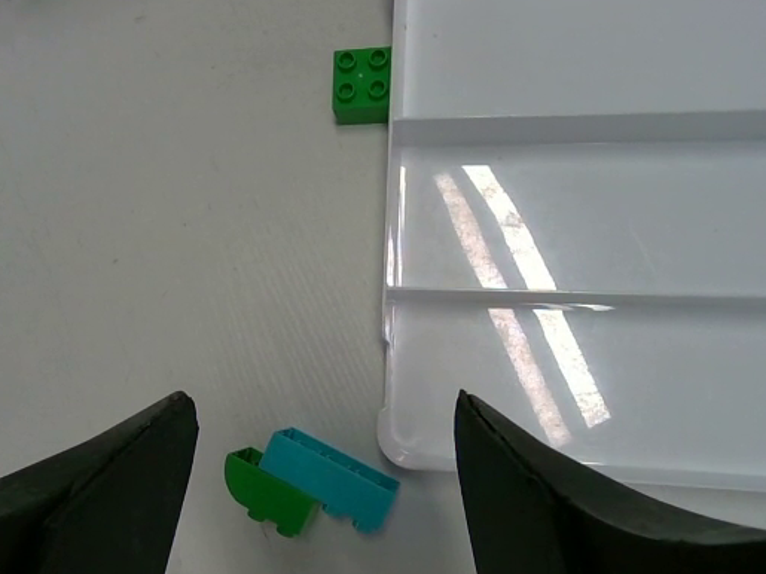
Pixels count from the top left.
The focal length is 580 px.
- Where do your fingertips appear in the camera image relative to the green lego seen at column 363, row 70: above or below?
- The fingertips appear below the green lego seen at column 363, row 70 in the camera image.
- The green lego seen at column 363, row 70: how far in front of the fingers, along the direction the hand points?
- Roughly 21.2 cm ahead of the tips.
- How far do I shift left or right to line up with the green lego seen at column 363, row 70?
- Roughly 1.3 cm right for the green lego seen at column 363, row 70.
